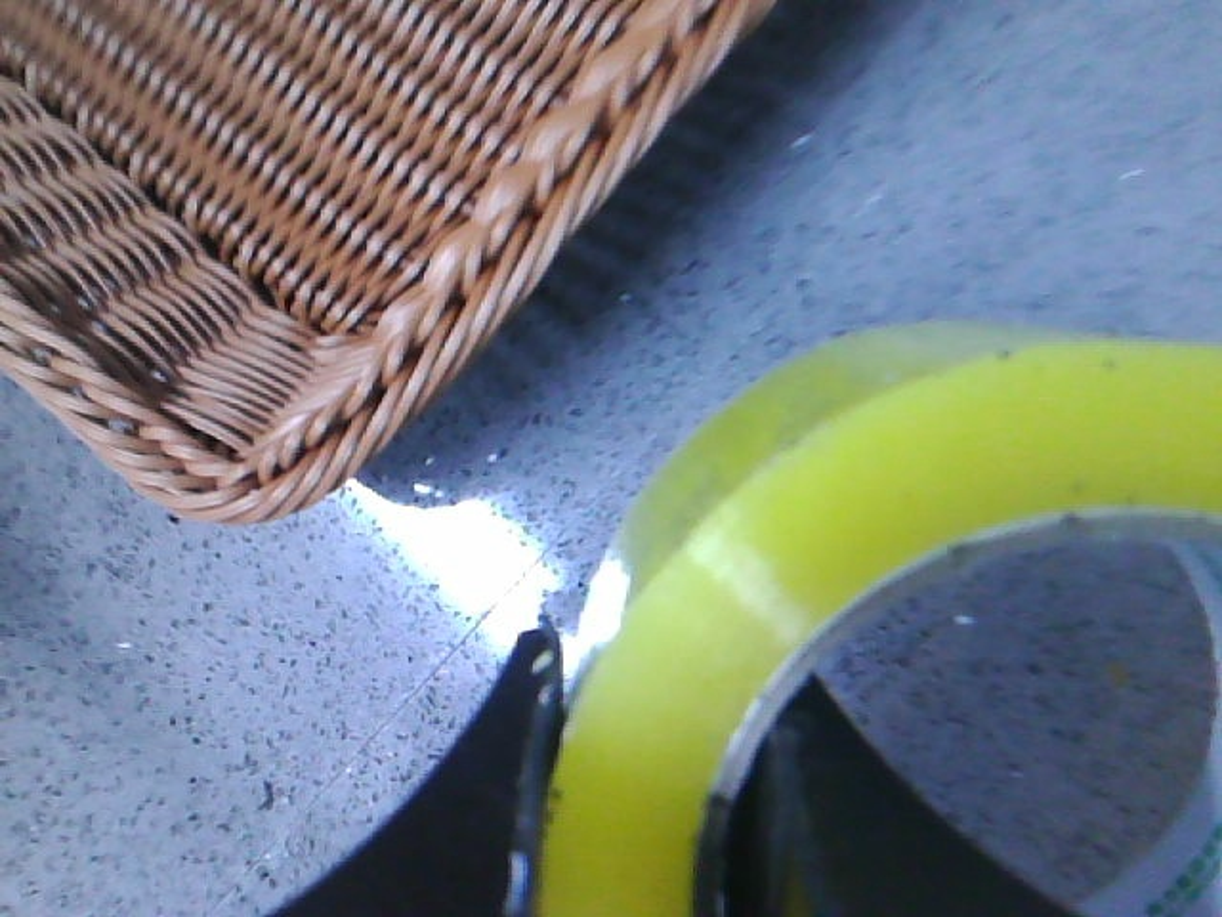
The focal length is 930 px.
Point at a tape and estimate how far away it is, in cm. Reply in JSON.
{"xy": [902, 444], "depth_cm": 8.7}
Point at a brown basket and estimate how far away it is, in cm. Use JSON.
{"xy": [277, 209], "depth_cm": 24.7}
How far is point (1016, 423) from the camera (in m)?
0.086
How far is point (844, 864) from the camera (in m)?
0.067
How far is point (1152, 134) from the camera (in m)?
0.234
